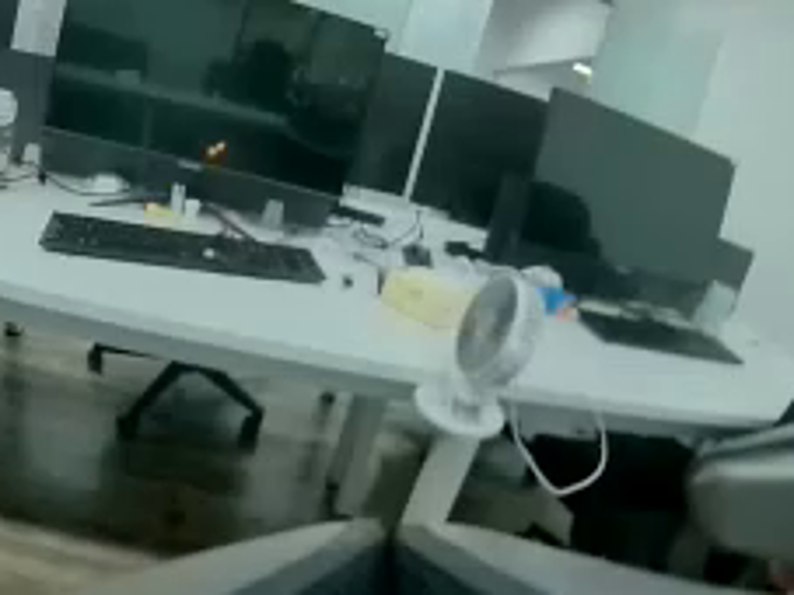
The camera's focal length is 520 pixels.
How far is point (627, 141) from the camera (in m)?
1.14
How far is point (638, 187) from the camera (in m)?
1.17
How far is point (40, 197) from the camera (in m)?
0.89
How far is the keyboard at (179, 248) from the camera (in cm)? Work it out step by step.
Real size ~ 43.7 cm
Edges: (44, 231), (318, 266)
Size in pixels = sqrt((318 - 44)**2 + (266 - 231)**2) = 276 px
Depth = focal length * real size / size in pixels = 520 * 43.7 / 276 = 82.3 cm
